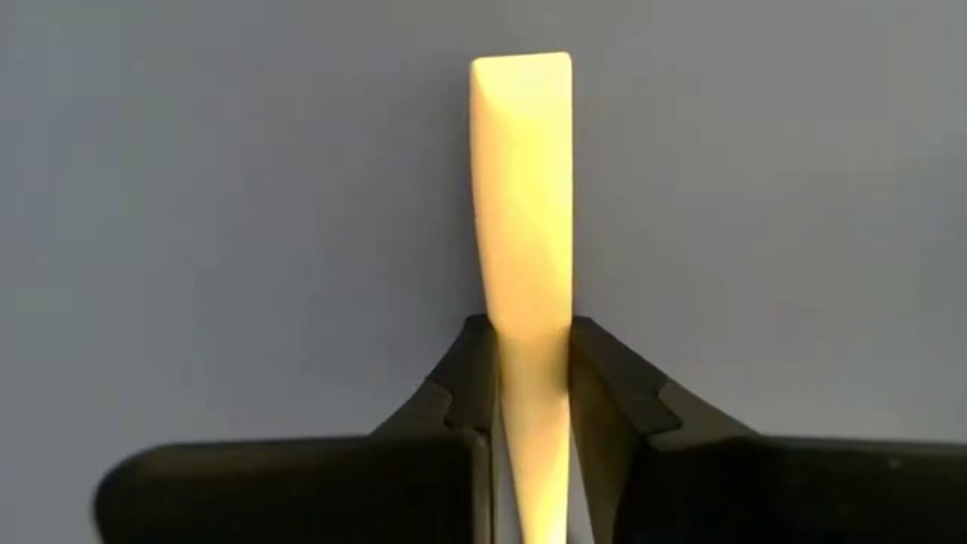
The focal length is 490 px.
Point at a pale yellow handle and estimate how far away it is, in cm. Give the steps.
Location: (522, 198)
Opposite edges: (486, 298), (572, 297)
Apparent span = sqrt((572 - 486)^2 + (298 - 297)^2) = 86 px
Actual span ≈ 1.6 cm
Distance from the camera = focal length * actual span / apparent span = 490 * 1.6 / 86 = 9.1 cm
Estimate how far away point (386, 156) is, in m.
0.098
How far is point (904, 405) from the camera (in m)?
0.124
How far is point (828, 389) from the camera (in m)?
0.121
